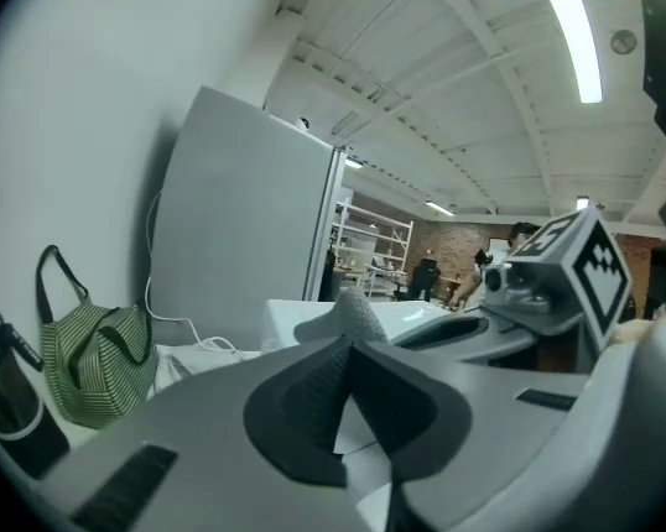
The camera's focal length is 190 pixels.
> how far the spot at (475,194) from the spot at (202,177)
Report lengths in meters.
5.06 m
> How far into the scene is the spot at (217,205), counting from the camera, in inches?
21 in
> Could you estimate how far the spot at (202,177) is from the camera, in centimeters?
47 cm
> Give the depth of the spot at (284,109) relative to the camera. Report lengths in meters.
2.55 m
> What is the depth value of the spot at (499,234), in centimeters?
384 cm
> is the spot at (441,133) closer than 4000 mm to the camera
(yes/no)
Yes
